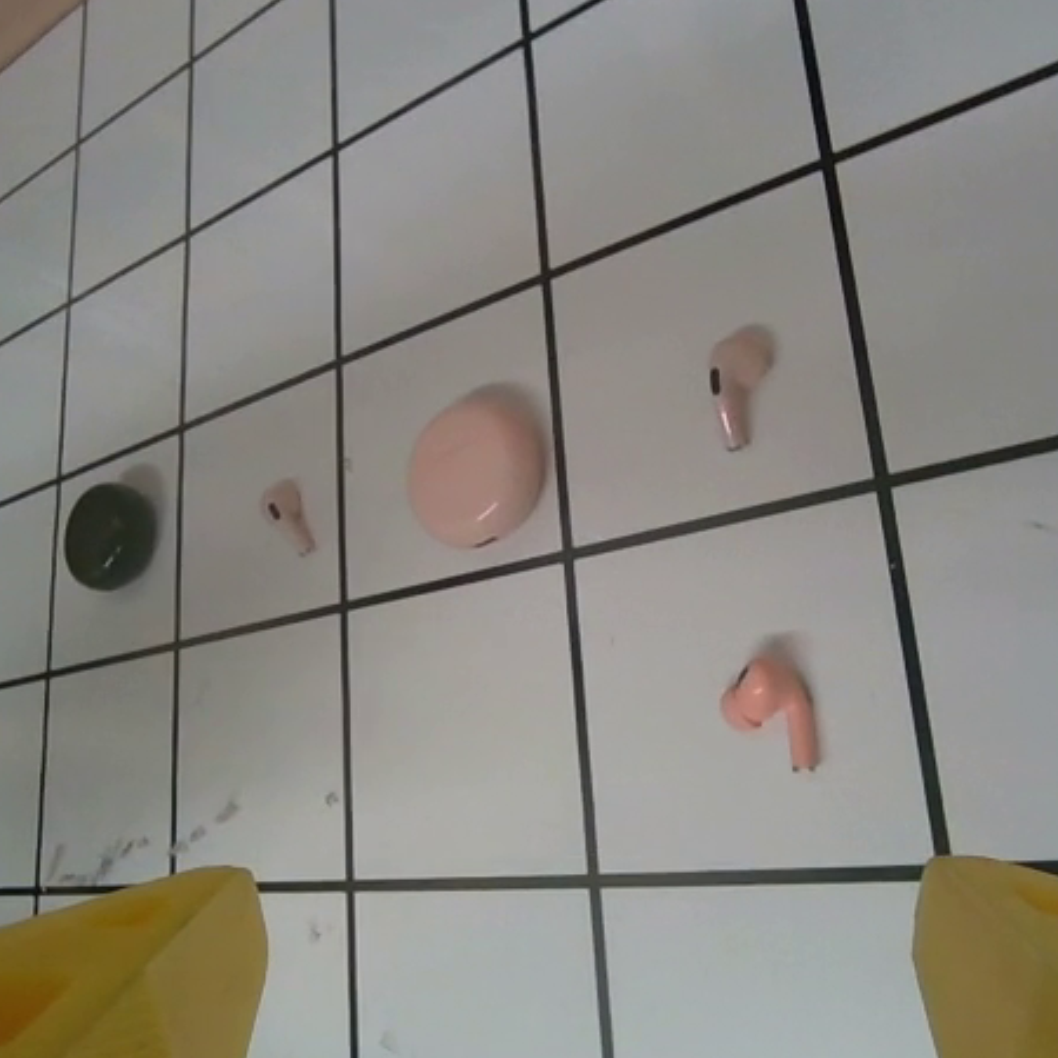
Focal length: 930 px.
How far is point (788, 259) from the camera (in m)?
0.274
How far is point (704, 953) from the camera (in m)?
0.254
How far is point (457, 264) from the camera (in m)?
0.347
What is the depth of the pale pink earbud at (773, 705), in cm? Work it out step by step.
Physical size ≈ 2.6 cm
Opposite edges: (737, 679), (817, 737)
Apparent size = √((817 − 737)² + (737 − 679)²) = 99 px
Depth = focal length × physical size ÷ apparent size = 930 × 2.6 ÷ 99 = 24.4 cm
